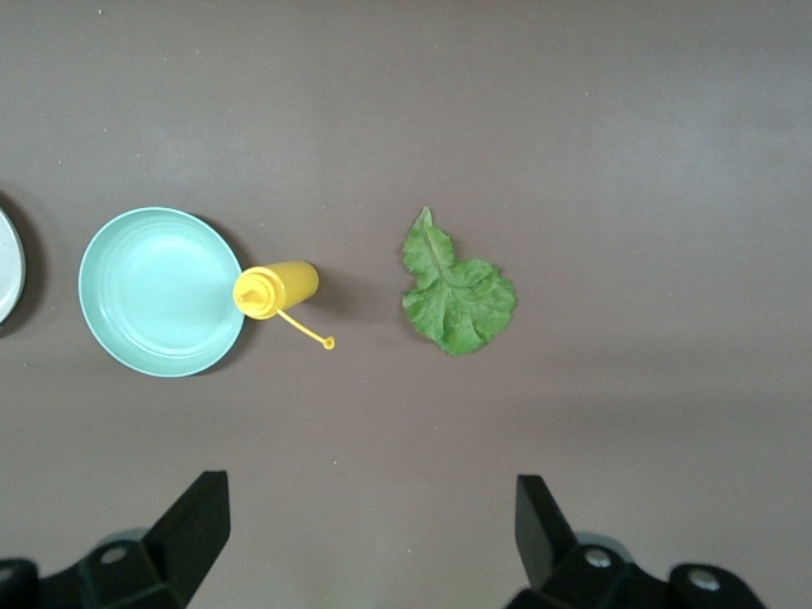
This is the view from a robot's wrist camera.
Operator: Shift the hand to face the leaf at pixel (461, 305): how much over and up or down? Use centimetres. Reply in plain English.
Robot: You'd go 7.4 cm right and 1.5 cm up.
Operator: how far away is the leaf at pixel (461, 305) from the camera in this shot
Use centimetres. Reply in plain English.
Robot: It's about 56.7 cm away.
